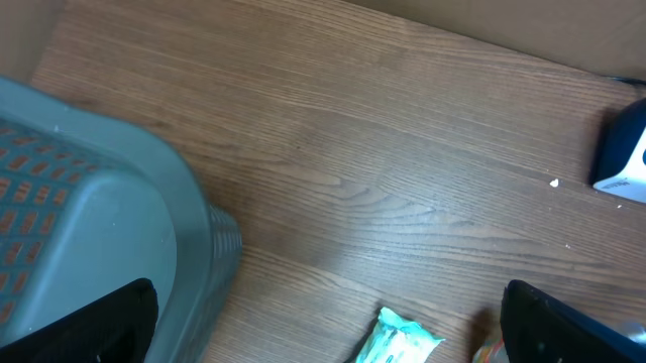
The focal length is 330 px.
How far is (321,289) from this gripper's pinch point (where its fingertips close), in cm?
35.1

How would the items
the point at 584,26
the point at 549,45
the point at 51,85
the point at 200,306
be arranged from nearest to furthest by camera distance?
1. the point at 200,306
2. the point at 584,26
3. the point at 549,45
4. the point at 51,85

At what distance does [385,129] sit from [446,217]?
0.145 metres

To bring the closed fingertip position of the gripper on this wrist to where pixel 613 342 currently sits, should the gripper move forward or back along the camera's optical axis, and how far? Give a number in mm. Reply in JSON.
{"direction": "back", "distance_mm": 34}

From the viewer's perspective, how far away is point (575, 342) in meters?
0.064

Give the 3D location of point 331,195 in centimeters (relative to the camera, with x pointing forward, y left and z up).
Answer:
(44.5, -0.9, -1.6)

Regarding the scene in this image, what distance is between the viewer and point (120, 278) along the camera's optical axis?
16.43 inches

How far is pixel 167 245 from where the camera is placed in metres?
0.421

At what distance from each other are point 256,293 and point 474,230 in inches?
11.86

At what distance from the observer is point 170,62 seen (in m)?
0.474

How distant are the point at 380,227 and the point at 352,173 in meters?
0.081

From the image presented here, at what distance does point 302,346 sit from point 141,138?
34.9 centimetres

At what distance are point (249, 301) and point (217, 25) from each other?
396mm

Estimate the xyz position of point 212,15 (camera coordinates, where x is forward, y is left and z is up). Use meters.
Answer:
(0.482, 0.166, 0.248)

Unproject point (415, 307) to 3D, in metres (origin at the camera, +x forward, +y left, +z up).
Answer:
(0.425, -0.118, -0.162)

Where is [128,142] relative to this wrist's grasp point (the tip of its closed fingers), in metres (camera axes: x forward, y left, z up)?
(0.075, 0.102, 0.055)

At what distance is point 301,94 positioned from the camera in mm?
464

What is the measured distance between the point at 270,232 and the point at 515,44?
1.416 feet

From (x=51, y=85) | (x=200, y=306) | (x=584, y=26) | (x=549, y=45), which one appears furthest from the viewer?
(x=51, y=85)

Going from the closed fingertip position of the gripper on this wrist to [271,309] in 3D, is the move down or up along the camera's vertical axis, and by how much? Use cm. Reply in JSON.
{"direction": "down", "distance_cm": 13.1}

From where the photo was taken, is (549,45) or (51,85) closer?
(549,45)

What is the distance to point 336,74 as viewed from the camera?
46.7cm

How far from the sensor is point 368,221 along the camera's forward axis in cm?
44.0

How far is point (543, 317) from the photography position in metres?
0.073

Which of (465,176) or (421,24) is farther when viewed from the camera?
(421,24)

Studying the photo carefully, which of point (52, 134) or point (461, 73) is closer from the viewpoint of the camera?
point (52, 134)

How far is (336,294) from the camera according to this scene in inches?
16.87
